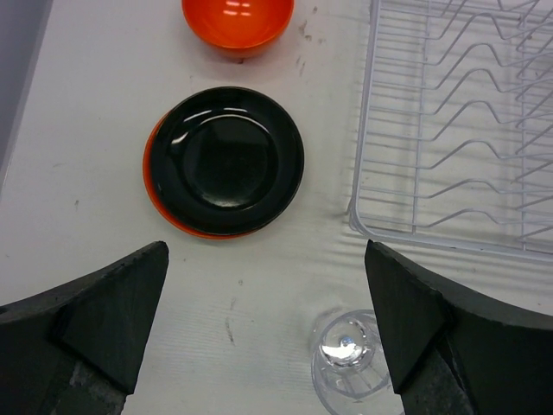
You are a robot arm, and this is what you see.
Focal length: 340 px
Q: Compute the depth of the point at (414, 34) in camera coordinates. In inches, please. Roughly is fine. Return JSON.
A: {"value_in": 15}
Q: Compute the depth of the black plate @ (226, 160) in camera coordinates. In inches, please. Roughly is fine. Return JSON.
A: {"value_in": 13}
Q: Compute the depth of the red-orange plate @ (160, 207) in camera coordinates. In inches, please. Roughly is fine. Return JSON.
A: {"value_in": 13}
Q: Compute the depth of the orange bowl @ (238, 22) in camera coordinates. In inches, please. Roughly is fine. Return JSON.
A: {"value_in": 14}
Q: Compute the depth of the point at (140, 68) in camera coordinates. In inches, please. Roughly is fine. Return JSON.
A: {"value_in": 15}
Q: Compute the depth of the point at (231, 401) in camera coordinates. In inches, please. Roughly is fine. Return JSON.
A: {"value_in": 13}
